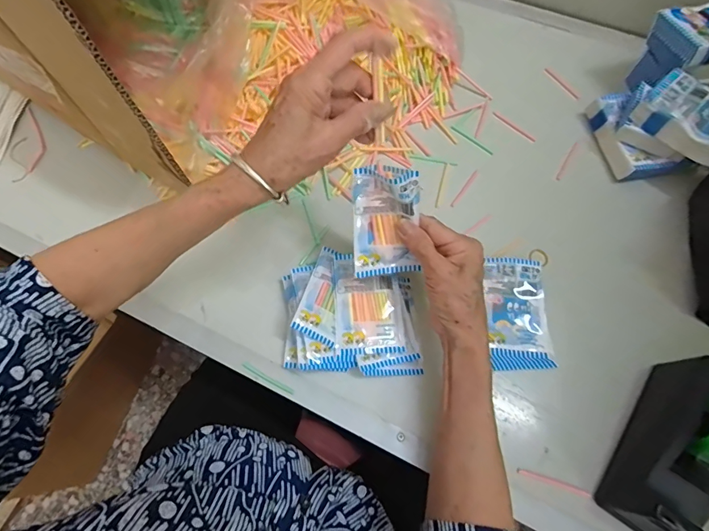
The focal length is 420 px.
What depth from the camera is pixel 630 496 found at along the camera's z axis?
35.8cm

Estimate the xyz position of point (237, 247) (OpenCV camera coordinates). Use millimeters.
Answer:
(-137, -21, 475)

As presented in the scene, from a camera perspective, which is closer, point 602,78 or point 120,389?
point 602,78

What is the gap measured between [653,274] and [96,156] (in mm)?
691

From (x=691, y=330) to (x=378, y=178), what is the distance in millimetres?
356

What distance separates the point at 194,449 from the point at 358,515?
194mm

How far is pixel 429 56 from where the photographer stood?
0.547m

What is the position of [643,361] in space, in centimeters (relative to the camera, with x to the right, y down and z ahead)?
(28.8, 9.7, 43.9)

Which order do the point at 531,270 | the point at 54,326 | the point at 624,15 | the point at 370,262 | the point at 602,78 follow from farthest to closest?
the point at 624,15
the point at 602,78
the point at 531,270
the point at 370,262
the point at 54,326

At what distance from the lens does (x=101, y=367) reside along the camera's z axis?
1057 mm

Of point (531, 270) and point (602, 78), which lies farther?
point (602, 78)

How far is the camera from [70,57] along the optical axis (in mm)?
349

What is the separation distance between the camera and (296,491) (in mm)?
409

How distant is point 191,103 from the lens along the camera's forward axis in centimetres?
47.1

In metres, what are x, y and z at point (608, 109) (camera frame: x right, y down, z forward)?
(0.300, -0.185, 0.518)

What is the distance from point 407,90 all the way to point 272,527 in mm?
502

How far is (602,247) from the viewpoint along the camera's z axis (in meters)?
0.507

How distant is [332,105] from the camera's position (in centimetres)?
31.8

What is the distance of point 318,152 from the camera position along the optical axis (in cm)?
29.0

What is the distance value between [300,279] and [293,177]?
0.163 metres

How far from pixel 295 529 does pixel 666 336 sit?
1.322 feet

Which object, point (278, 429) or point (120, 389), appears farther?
point (120, 389)

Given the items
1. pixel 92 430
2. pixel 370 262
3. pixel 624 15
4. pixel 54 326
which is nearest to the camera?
pixel 54 326
